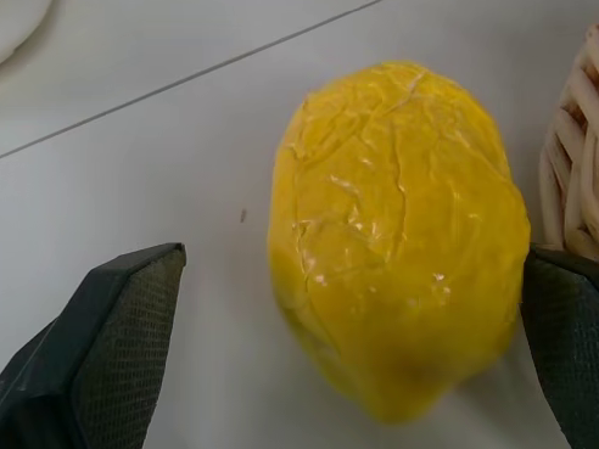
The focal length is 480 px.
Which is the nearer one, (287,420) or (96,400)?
(96,400)

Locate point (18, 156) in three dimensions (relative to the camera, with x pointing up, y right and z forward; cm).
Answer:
(2.1, -8.5, 14.4)

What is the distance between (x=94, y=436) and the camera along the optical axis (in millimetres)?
63

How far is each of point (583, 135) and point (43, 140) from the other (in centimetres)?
14.7

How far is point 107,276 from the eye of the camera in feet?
0.25

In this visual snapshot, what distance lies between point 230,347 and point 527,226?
6.1cm

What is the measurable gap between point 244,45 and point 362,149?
10.1 cm

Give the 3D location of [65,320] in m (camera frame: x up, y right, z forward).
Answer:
(-0.014, -0.033, 0.067)

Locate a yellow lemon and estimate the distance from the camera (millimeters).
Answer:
[399, 239], 75 millimeters

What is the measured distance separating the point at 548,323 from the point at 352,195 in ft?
0.13

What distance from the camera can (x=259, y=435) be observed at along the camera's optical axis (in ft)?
0.31

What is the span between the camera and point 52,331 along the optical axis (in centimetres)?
6.5

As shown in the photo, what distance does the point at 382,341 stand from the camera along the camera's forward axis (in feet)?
0.25

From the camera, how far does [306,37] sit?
16.6cm

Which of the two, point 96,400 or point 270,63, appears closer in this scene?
point 96,400

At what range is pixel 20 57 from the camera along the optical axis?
0.17m

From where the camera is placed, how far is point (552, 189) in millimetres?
112

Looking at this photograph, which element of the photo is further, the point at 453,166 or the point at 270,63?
the point at 270,63
